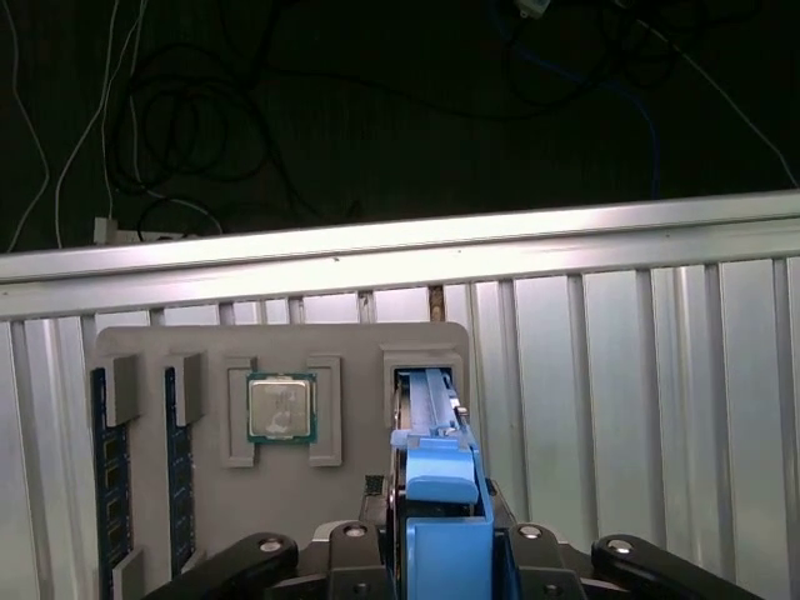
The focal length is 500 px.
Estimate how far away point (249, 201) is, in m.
1.115
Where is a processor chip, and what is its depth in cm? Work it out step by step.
Pixel: (279, 399)
Opposite edges: (281, 374), (281, 441)
Size in pixels = 441 - 374 = 67 px
True size ≈ 3.6 cm
Distance from the camera = focal length × true size / size in pixels = 500 × 3.6 / 67 = 26.9 cm
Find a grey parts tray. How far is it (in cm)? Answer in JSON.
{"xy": [284, 488], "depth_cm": 27.6}
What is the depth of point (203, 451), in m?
0.274
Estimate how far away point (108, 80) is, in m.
1.107
